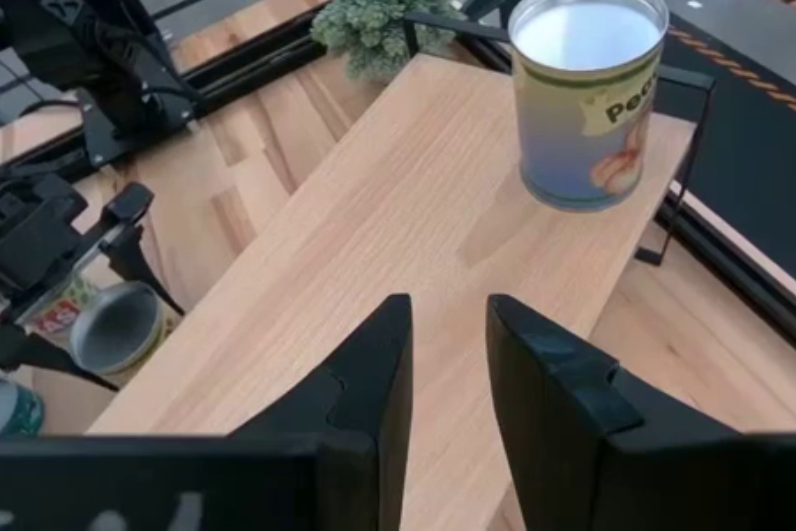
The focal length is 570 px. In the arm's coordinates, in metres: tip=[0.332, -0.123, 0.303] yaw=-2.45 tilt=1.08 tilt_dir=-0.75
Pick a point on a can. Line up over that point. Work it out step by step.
Can: at (588, 25)
Spot straight below the gripper: (518, 518)
Error right in the picture ≈ 0.060 m
Error up in the picture ≈ 0.171 m
Picture right, in the arm's axes = (cos(yaw), sin(yaw)) = (cos(-2.45), sin(-2.45)) = (-0.770, -0.638)
Picture up, in the arm's axes = (-sin(yaw), cos(yaw)) = (0.638, -0.770)
Move = error right × picture right + error up × picture up = 0.060 × (-0.770, -0.638) + 0.171 × (0.638, -0.770) = (0.063, -0.170) m
New position = tip + move = (0.332, -0.123) + (0.063, -0.170) = (0.395, -0.293) m
Distance to move = √(0.063² + (-0.170)²) = 0.181 m
Already lined up (within 0.02 m)? 0.181 ≥ 0.02, so no
